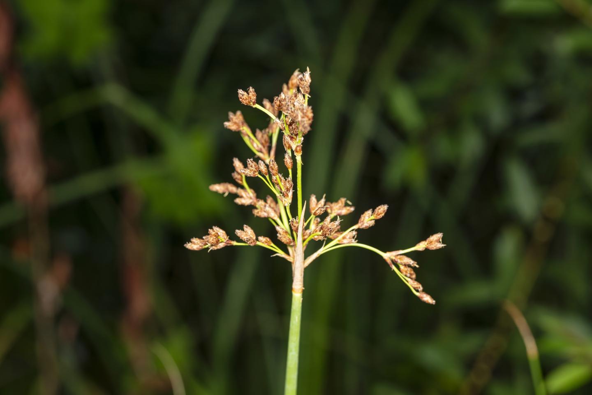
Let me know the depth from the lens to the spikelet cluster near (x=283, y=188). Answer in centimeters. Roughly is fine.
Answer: About 26 centimeters from the camera.
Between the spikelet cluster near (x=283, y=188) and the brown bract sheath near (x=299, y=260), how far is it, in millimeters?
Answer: 22 millimeters or so.
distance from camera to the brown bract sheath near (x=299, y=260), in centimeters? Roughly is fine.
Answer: The camera is 26 centimeters from the brown bract sheath near (x=299, y=260).
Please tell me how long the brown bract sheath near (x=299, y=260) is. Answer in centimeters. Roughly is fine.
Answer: I make the brown bract sheath near (x=299, y=260) about 3 centimeters.
